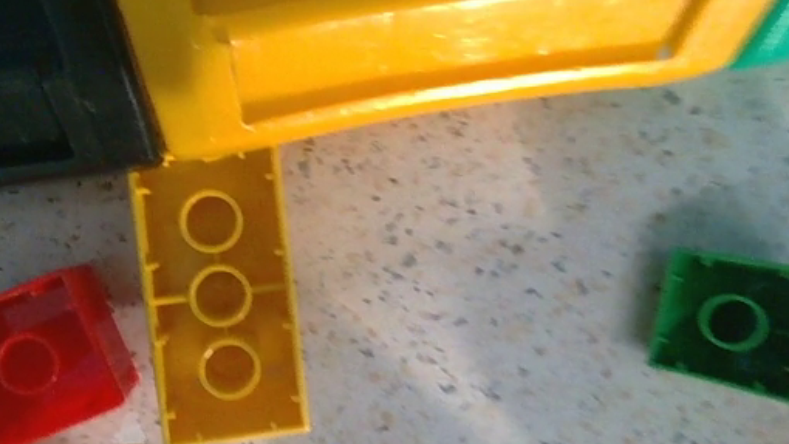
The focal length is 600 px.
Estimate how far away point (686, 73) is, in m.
0.129
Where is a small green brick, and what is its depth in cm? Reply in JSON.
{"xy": [734, 321], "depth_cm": 14.7}
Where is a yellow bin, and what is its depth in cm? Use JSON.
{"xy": [293, 13], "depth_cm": 10.3}
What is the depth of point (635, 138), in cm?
16.0
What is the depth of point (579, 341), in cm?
16.2
